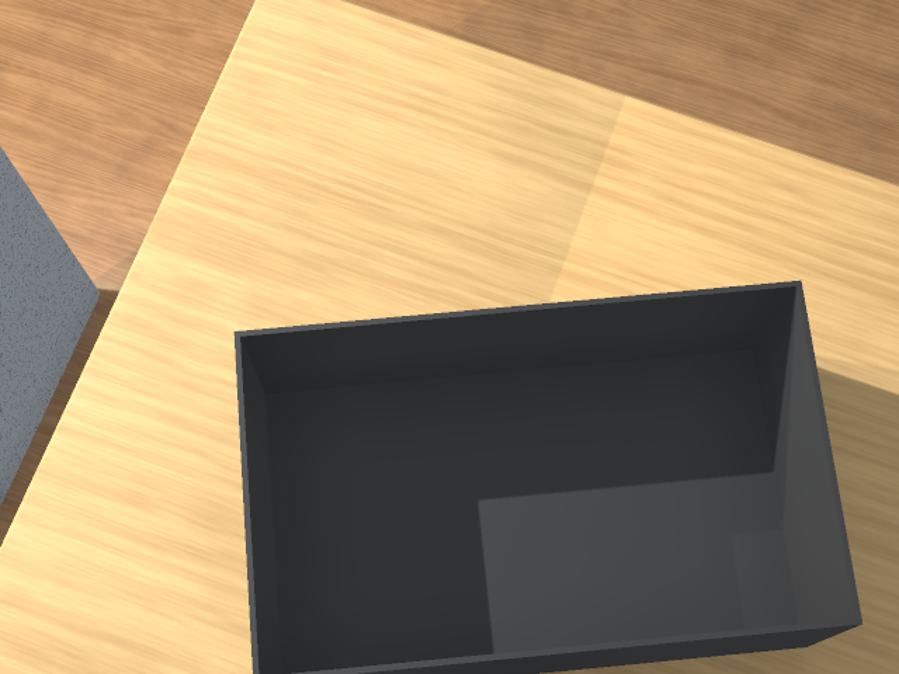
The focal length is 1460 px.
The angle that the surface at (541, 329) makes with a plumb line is 0°.
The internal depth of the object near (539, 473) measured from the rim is 8.7 centimeters.
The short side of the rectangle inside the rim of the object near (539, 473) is 13.3 centimeters.
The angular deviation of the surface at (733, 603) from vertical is 90°.
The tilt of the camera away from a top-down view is 17°.
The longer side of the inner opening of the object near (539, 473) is 22.5 centimeters.
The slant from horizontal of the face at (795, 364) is 90°.
